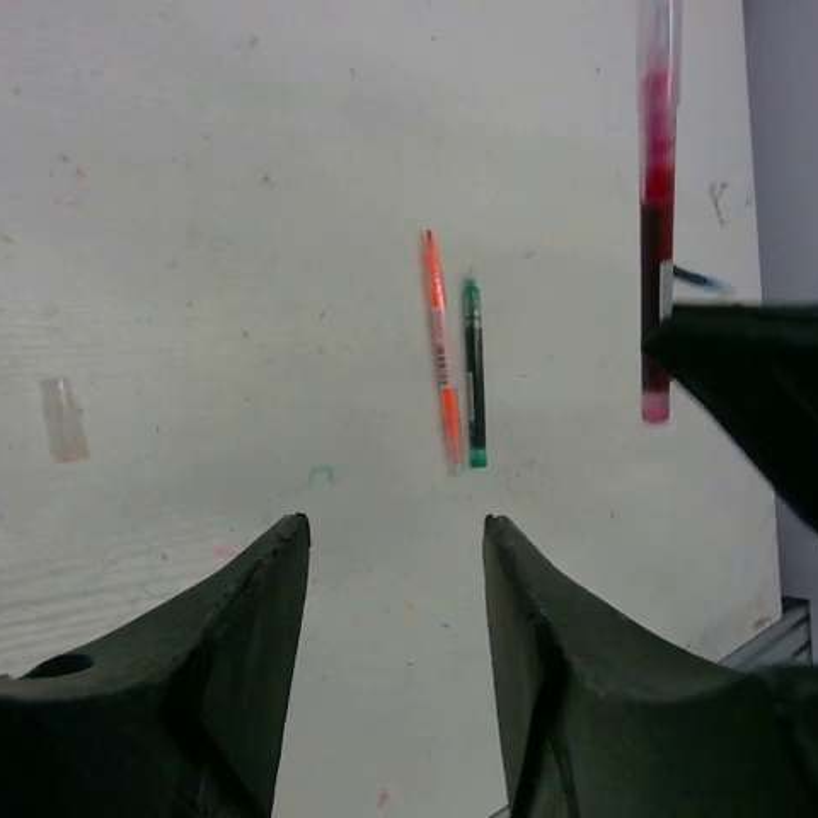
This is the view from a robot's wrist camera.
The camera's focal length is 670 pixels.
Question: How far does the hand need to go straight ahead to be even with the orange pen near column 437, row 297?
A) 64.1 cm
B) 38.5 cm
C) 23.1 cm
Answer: C)

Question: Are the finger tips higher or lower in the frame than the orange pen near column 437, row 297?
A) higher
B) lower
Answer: B)

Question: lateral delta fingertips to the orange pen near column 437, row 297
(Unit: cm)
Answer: right 0.7 cm

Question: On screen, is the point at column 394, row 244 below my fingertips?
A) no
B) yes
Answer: A)

